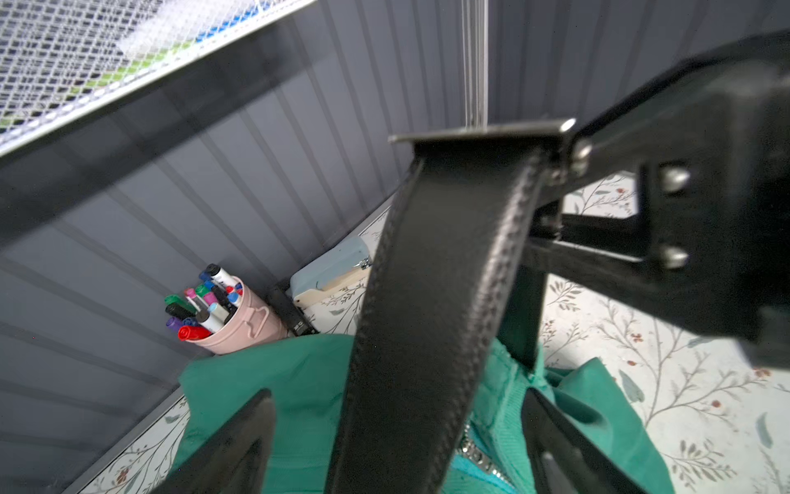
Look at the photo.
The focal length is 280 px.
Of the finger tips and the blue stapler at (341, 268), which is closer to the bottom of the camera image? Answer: the finger tips
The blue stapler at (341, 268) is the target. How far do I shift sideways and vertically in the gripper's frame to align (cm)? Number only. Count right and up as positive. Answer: (-8.8, -14.8)
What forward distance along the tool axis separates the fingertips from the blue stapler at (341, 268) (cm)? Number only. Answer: 33.1
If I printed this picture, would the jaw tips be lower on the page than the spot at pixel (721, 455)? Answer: no
